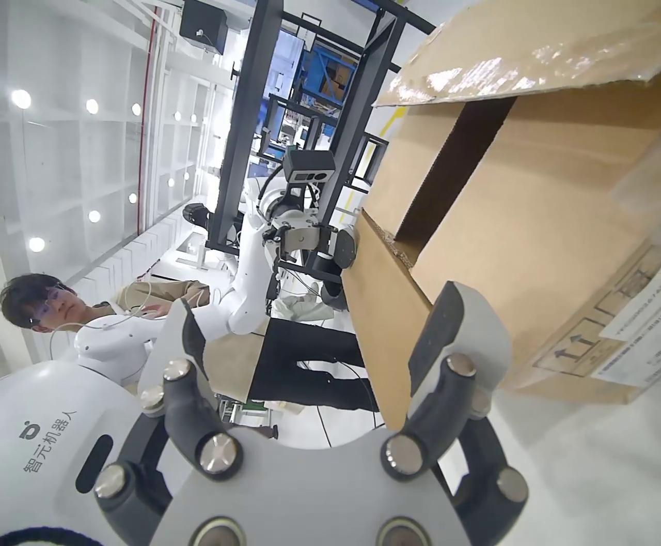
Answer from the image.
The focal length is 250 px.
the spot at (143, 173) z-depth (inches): 163.1
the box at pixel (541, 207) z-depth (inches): 4.7
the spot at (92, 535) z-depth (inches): 9.2
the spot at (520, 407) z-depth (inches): 10.0
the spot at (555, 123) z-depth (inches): 4.7
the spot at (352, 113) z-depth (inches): 32.2
